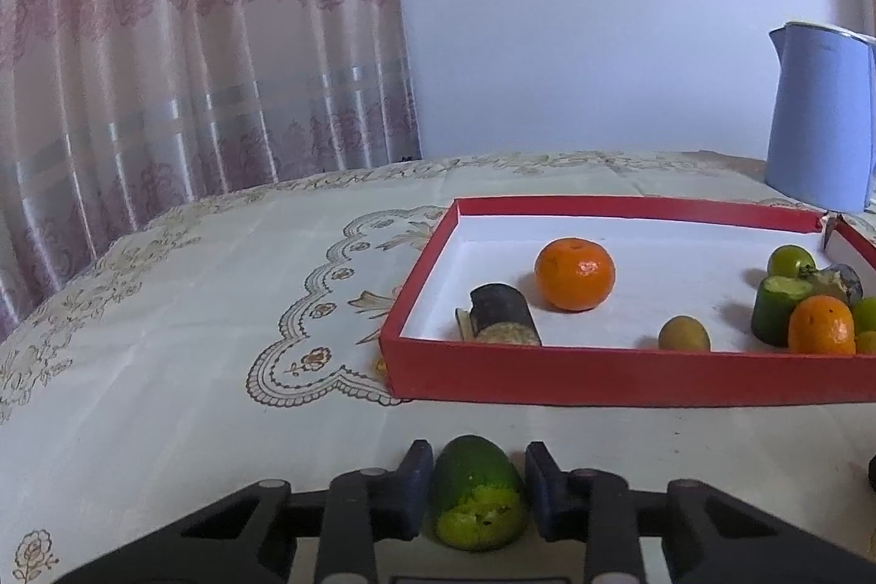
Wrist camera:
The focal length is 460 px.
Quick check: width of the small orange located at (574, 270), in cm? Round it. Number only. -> 4
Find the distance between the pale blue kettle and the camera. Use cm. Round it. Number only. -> 39
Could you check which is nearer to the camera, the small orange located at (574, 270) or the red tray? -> small orange
